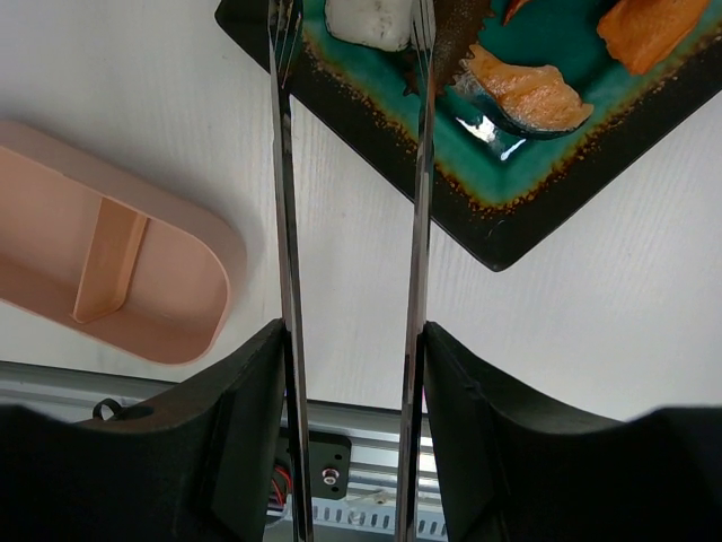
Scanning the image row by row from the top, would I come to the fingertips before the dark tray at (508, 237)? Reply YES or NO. NO.
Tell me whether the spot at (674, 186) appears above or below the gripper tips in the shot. The spot at (674, 186) appears above the gripper tips in the shot.
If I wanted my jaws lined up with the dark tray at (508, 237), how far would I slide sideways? Roughly 3.3 in to the right.
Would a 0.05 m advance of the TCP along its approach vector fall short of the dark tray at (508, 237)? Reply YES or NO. YES
